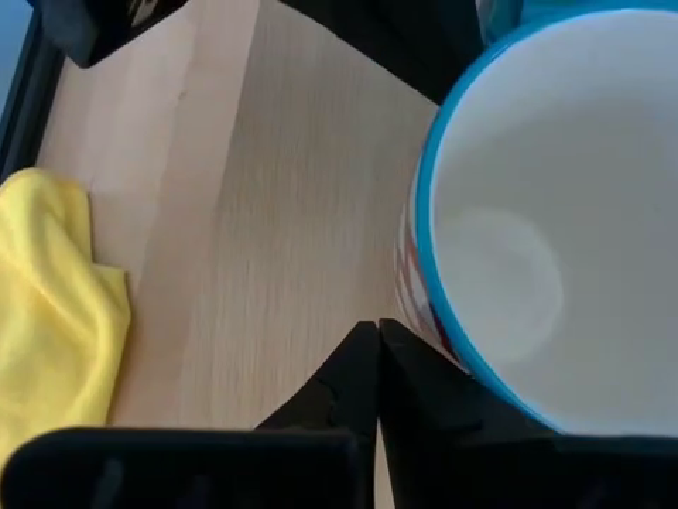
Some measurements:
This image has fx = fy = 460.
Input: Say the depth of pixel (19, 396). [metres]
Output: 0.280 m
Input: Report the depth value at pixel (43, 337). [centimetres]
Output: 29.0 cm
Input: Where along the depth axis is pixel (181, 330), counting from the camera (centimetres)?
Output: 31.9 cm
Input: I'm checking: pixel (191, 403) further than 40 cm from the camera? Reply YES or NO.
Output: NO
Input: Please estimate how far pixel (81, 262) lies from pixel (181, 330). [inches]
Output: 3.1 in
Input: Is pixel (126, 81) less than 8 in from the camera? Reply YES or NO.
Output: NO
